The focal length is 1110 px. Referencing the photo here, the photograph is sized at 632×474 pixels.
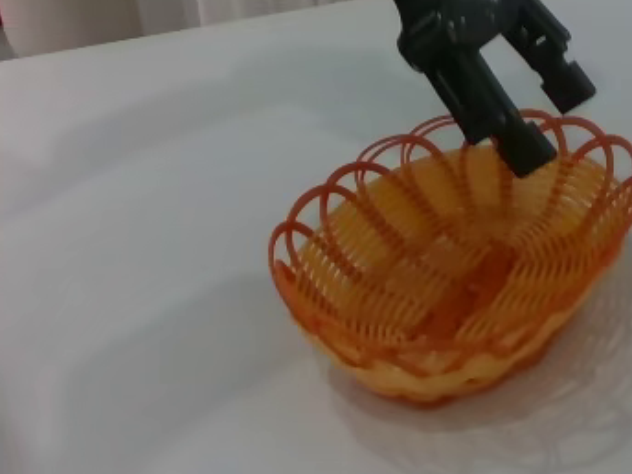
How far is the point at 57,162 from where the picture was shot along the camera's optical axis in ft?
1.982

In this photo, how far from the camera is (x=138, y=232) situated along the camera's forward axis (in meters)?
0.521

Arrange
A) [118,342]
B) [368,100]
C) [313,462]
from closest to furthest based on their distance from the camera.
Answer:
1. [313,462]
2. [118,342]
3. [368,100]

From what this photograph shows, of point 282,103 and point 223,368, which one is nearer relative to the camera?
point 223,368

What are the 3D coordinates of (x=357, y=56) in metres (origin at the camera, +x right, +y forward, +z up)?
(0.026, 0.693, 0.113)

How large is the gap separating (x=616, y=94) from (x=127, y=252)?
27.3cm

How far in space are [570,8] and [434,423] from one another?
42.9 cm

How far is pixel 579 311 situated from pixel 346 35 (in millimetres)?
357

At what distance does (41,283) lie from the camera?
49.1cm

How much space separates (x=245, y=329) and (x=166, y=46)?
36.3 cm

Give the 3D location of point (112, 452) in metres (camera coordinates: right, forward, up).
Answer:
(-0.069, 0.383, -0.073)

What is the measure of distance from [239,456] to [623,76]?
0.351 meters

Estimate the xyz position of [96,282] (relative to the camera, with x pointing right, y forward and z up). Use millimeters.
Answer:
(-95, 487, -19)

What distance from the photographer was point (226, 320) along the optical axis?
0.446 meters

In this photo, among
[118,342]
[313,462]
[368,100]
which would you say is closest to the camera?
[313,462]

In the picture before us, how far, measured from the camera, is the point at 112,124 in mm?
642

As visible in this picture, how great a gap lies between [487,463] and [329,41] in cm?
42.6

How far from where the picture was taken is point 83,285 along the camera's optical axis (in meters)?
0.485

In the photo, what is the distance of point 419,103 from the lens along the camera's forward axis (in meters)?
0.612

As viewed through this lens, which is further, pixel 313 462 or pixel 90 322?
pixel 90 322

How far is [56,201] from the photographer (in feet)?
1.848

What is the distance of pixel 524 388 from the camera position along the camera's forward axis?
0.383 metres

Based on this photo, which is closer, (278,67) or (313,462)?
(313,462)
